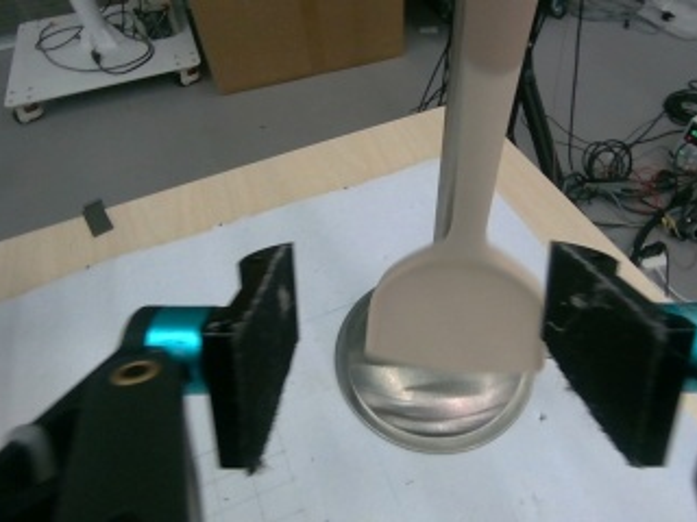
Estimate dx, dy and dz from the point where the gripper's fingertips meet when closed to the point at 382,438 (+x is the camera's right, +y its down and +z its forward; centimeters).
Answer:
(0.9, 11.2, 20.8)

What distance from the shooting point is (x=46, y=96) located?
1.752 meters

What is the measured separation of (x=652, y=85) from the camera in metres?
1.685

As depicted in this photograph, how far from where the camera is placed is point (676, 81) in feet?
5.552

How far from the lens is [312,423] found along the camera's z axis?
0.331 metres

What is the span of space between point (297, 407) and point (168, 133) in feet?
5.234

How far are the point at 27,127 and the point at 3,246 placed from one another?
1.620 m

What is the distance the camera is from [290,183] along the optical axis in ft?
1.691

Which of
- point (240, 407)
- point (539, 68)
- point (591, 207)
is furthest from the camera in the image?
point (539, 68)

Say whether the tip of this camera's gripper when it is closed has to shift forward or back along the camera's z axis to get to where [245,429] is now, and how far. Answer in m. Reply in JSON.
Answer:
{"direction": "back", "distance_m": 0.036}

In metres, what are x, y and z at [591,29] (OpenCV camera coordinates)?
(1.046, -0.998, 1.974)

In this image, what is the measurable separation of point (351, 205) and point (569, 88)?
1.610 m

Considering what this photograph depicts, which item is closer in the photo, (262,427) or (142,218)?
(262,427)

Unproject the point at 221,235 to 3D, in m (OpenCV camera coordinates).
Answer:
(-0.120, -0.024, 0.453)

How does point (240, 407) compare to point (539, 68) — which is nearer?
point (240, 407)

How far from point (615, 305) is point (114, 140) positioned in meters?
1.896

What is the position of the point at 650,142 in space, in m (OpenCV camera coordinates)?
(0.988, -0.388, 1.492)

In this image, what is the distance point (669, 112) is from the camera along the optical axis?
1576mm

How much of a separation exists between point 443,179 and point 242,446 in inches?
6.68

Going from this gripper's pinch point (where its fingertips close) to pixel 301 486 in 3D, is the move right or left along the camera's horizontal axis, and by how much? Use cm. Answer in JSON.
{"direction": "left", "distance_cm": 4.4}

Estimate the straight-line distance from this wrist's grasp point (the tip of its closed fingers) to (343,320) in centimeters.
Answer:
27.4

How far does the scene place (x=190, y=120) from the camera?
1751 mm

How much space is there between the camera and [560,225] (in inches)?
17.44

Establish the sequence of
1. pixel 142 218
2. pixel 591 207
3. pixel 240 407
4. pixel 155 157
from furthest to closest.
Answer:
pixel 155 157 → pixel 591 207 → pixel 142 218 → pixel 240 407

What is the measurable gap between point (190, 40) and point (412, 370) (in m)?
1.983

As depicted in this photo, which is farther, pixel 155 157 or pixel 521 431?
pixel 155 157

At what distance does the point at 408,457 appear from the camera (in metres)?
0.310
